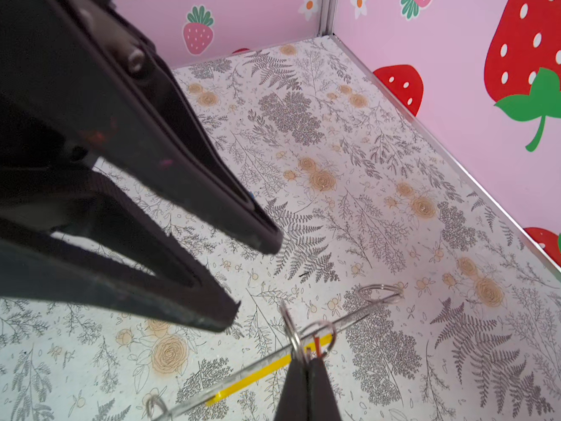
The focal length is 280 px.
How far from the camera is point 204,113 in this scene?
55.3 centimetres

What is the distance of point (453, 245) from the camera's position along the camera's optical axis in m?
0.413

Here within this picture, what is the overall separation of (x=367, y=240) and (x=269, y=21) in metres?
0.566

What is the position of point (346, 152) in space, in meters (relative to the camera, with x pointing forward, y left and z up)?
(0.508, -0.123, 0.099)

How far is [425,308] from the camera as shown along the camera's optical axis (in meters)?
0.364

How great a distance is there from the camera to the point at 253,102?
0.572 meters

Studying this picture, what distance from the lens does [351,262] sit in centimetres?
39.9

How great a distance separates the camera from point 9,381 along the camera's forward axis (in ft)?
1.082

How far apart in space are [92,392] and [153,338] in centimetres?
7.1

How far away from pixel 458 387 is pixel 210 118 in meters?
0.545

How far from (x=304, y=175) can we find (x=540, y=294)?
0.389 metres

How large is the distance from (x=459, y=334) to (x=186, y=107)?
406 mm

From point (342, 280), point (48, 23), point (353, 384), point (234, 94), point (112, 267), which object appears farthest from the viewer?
point (234, 94)

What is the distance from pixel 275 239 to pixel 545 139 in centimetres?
49.6

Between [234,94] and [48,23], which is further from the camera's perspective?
[234,94]

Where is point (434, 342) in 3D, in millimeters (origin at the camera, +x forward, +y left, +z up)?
(342, -197, -158)

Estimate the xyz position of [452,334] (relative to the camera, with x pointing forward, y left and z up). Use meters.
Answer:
(0.347, -0.225, -0.151)

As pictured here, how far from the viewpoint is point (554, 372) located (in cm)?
32.2

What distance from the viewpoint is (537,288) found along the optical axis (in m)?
0.378

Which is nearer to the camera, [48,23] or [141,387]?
[48,23]

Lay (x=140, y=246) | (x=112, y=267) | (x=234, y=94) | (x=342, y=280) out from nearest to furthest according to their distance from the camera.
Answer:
(x=112, y=267), (x=140, y=246), (x=342, y=280), (x=234, y=94)

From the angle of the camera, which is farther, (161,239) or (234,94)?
(234,94)

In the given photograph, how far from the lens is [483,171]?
483 millimetres
